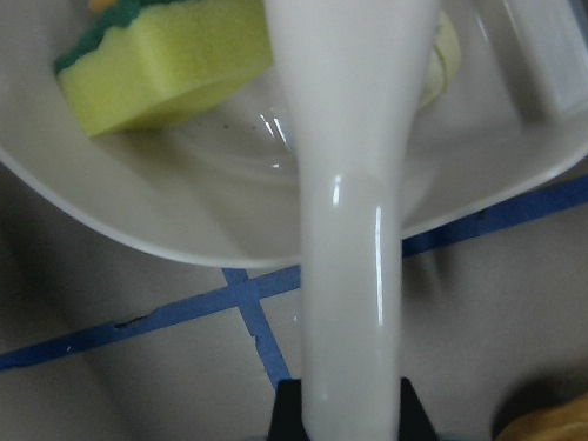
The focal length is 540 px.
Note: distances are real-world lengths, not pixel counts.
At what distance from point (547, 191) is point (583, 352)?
6.7 centimetres

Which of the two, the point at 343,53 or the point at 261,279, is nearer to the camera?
the point at 343,53

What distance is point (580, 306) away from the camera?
0.659ft

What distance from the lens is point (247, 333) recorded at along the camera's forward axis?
0.231 metres

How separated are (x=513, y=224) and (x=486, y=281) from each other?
0.025m

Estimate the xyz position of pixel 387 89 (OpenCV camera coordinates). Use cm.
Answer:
(2.0, -2.8, 11.7)

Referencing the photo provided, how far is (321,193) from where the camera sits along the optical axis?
12.5 cm

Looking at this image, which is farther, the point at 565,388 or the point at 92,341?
the point at 92,341

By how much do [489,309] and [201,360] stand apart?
12.3cm

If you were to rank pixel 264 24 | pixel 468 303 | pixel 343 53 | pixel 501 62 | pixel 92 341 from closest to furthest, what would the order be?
pixel 343 53
pixel 264 24
pixel 501 62
pixel 468 303
pixel 92 341

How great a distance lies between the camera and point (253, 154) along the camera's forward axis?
0.190 metres

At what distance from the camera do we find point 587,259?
195 millimetres

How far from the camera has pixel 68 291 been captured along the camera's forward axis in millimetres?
242

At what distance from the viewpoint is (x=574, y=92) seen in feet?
0.581

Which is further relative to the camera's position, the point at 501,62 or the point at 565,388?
the point at 565,388

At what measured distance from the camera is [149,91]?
14.4 centimetres

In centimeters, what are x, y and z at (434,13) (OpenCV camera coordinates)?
(3.2, -4.7, 12.2)

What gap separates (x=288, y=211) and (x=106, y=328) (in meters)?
0.112

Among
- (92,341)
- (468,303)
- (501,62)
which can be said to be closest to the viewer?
(501,62)

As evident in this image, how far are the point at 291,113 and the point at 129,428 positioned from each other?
0.197 meters

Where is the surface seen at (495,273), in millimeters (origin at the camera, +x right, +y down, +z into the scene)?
(76, 20, 203)

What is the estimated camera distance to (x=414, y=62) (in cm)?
12.0

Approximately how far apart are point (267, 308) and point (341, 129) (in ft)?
0.401
